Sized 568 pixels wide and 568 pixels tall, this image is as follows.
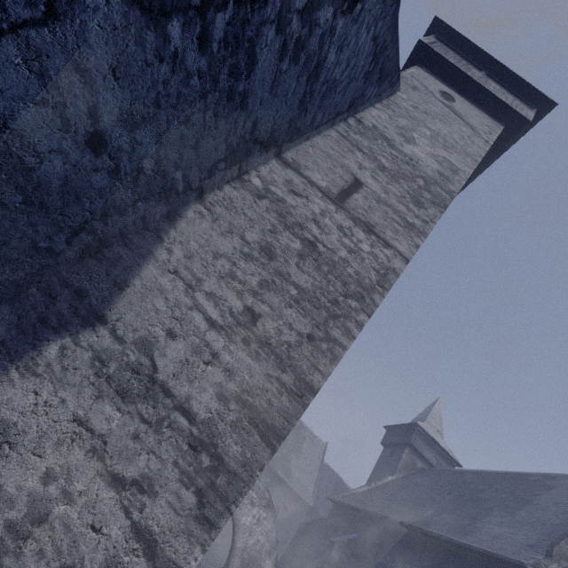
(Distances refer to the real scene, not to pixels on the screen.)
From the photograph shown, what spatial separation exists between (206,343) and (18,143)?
6.26ft

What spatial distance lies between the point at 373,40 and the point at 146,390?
540 centimetres

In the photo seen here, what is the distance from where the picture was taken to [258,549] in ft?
28.0

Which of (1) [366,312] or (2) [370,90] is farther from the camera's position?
(2) [370,90]

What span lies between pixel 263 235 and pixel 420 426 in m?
24.4

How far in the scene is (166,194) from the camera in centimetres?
300

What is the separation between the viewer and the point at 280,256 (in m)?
3.43

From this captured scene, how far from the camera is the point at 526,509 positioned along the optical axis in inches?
439

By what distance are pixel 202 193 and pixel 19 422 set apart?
2.71m

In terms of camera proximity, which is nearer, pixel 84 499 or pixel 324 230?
pixel 84 499

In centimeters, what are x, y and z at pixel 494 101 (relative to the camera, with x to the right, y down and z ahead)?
(581, -503, 783)

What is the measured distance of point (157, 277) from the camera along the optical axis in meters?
2.85

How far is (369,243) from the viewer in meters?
3.99

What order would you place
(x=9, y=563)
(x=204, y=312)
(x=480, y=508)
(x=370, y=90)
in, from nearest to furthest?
(x=9, y=563) → (x=204, y=312) → (x=370, y=90) → (x=480, y=508)

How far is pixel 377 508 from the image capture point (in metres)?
15.4

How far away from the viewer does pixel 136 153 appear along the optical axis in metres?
2.38

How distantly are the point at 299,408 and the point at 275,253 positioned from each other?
1737mm

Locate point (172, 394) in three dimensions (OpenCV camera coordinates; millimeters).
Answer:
(-936, 929, 2387)

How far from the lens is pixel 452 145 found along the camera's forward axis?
6297mm

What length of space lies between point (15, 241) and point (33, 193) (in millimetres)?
422

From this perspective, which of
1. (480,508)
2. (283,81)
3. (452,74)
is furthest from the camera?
(480,508)

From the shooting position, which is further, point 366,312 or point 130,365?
point 366,312

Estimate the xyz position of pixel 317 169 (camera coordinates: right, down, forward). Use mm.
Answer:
(525, -1812, 4477)
